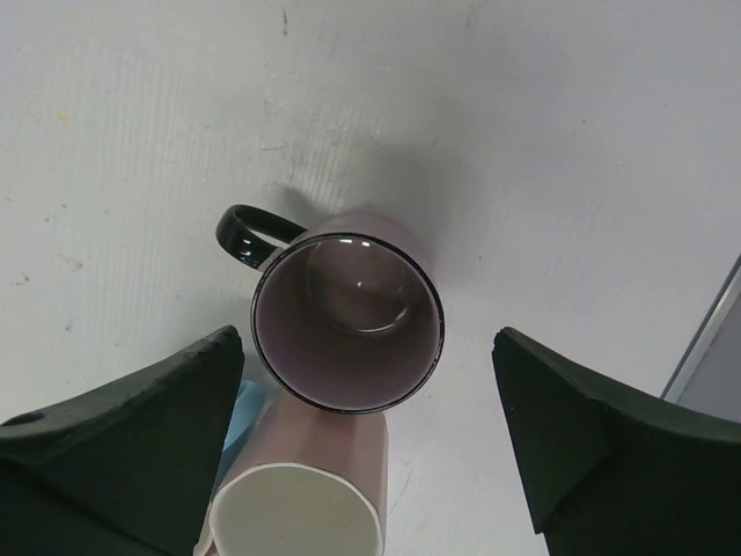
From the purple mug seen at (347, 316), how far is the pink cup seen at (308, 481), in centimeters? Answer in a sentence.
The real-world distance between the purple mug seen at (347, 316) and the pink cup seen at (308, 481) is approximately 11.1 cm.
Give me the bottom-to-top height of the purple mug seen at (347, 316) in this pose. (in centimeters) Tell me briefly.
The purple mug seen at (347, 316) stands 8.6 cm high.
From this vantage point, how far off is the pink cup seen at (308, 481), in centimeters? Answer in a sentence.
From the lens, the pink cup seen at (308, 481) is about 20.4 cm away.
